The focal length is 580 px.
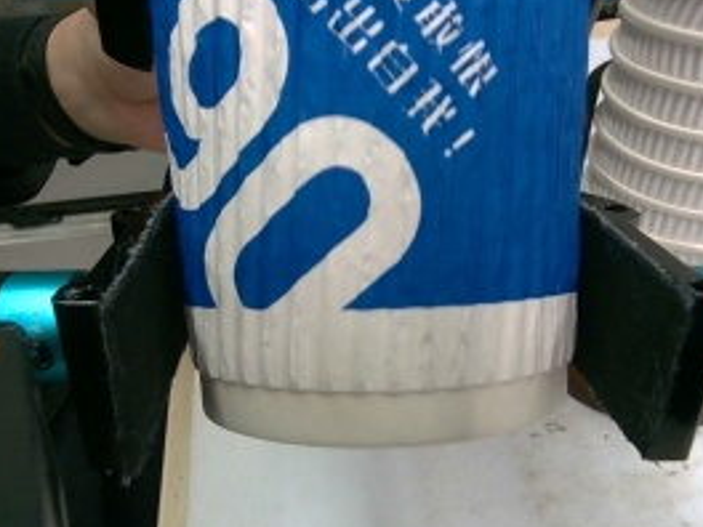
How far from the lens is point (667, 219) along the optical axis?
0.697 ft

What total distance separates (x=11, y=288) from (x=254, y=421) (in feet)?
0.14

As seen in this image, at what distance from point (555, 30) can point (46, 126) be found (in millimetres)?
248

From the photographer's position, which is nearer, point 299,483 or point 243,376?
point 243,376

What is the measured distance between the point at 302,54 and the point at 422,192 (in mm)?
23

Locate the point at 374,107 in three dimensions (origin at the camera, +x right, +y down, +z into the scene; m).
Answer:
(0.003, -0.020, 0.074)

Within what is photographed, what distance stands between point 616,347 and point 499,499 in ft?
0.55

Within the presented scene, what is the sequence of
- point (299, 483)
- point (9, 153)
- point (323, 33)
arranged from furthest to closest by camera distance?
point (9, 153)
point (299, 483)
point (323, 33)

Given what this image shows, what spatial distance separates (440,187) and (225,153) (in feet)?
0.10

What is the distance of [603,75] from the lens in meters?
0.22

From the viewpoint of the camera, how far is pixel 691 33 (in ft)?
0.58

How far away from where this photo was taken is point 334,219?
77 millimetres

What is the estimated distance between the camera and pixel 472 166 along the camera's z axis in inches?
3.03

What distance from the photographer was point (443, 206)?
0.254ft

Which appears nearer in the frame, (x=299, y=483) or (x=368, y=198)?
(x=368, y=198)

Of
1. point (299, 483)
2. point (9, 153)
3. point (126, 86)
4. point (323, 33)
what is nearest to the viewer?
point (323, 33)

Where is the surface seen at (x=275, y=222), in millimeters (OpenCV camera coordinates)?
(-10, -6, 78)

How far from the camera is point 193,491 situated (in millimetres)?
244

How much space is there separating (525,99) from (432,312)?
31 millimetres

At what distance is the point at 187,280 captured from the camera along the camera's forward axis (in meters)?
0.09

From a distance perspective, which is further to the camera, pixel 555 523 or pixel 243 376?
pixel 555 523

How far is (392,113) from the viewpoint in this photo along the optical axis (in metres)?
0.07

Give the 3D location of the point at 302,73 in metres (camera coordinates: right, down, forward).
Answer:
(-0.006, -0.024, 0.073)
